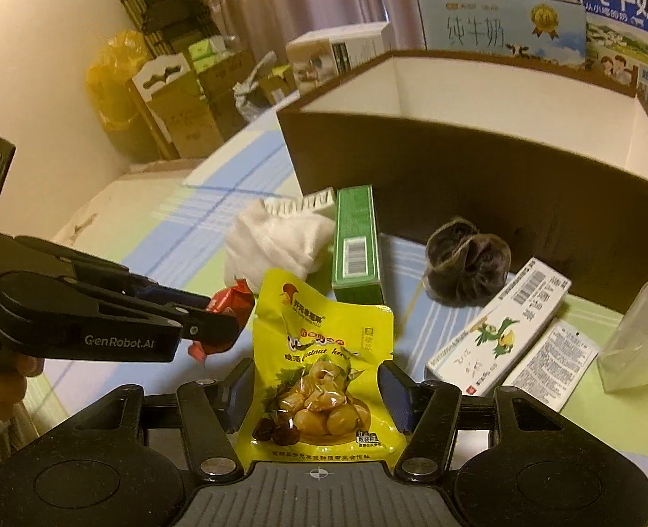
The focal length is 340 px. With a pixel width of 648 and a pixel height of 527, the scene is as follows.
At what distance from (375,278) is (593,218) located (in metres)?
0.157

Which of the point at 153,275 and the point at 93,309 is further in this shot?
the point at 153,275

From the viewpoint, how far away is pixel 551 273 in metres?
0.214

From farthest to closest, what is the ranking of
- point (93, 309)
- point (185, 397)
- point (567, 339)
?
1. point (567, 339)
2. point (93, 309)
3. point (185, 397)

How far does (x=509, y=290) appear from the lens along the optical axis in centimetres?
21.5

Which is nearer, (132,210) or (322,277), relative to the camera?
(322,277)

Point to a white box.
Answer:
[497, 326]

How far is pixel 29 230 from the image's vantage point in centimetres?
116.1

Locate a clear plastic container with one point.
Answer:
(640, 334)

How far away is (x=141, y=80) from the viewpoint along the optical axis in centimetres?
118.4

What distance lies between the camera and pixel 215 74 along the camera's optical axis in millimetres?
1091

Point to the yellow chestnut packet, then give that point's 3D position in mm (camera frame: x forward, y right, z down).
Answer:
(324, 371), at (140, 0, 45)

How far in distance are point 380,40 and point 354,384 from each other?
56.2cm

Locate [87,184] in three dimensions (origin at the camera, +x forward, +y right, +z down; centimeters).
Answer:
(137.4, -116.1, -41.2)

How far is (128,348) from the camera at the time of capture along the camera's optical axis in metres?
0.121

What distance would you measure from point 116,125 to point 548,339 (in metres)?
1.719

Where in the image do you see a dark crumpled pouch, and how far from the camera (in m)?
[465,261], 0.227 m

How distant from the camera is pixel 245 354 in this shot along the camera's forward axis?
25.7 cm

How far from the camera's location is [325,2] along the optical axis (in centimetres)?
126.7

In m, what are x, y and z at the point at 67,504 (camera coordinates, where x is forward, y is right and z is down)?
(0.034, -0.043, 0.039)

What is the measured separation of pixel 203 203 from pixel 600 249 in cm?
45.7
